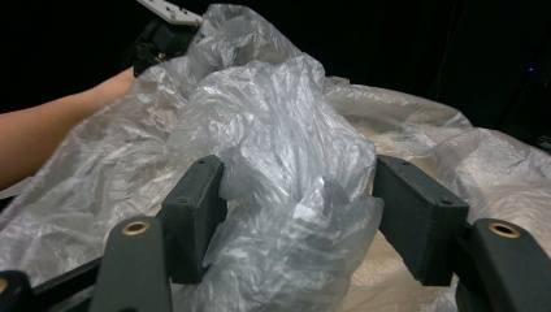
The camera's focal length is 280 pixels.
the point at 263,203 depth estimate = 8.8 centimeters
measured depth of the point at 309,220 = 8.3 centimeters
Distance (the point at 428,234, the point at 503,90) = 175.3 centimeters
the point at 274,174 depth estimate = 9.1 centimeters
the point at 428,234 z distance from camera = 7.4 centimeters
the point at 263,203 distance from the point at 207,194 = 1.8 centimeters
farther object (the point at 503,90 | the point at 333,191) = The point at 503,90
the point at 309,220 to the point at 333,191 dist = 1.2 centimeters
